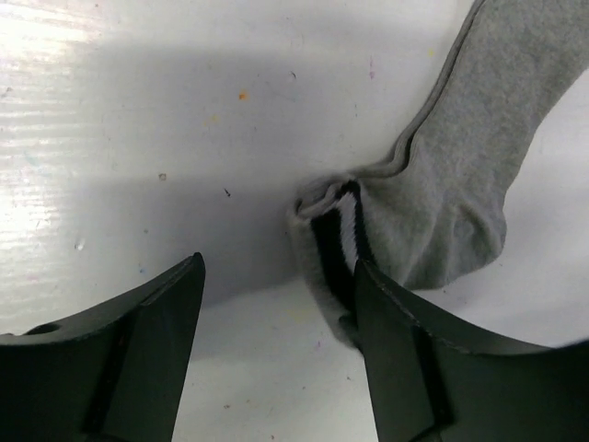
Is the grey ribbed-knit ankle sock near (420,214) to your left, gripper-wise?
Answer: no
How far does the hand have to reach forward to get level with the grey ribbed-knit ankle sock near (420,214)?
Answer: about 3.5 centimeters
